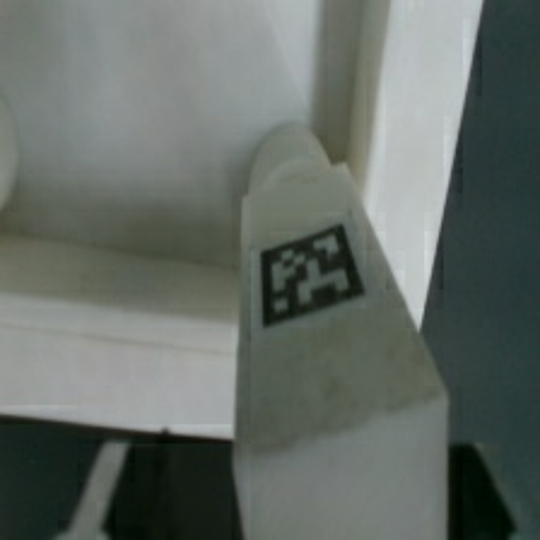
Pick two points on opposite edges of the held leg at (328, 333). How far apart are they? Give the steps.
True size ≈ 3.3 cm
Endpoints: (242, 333), (415, 333)
Size in pixels = 415 - 242 = 173 px
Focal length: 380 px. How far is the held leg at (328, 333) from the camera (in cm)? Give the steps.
Distance from the camera = focal length * true size / size in pixels = 380 * 3.3 / 173 = 7.2 cm
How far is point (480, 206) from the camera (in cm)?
15.6
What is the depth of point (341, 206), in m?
0.096
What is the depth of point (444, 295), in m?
0.165
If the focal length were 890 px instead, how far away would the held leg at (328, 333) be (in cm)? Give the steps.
Distance from the camera = focal length * true size / size in pixels = 890 * 3.3 / 173 = 17.0 cm
